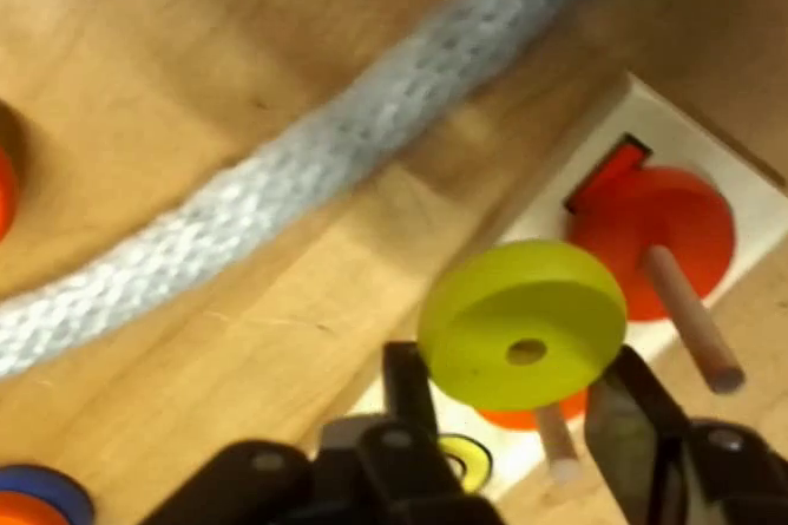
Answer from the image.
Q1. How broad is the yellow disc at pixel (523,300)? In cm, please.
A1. I'd put it at 3.6 cm.

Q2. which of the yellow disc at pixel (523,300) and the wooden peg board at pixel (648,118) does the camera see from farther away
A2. The wooden peg board, I'd say.

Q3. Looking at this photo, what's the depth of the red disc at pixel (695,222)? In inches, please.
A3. Looks like 7.5 in.

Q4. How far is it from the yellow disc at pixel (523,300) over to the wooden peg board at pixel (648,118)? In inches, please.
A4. Roughly 2.7 in in a straight line.

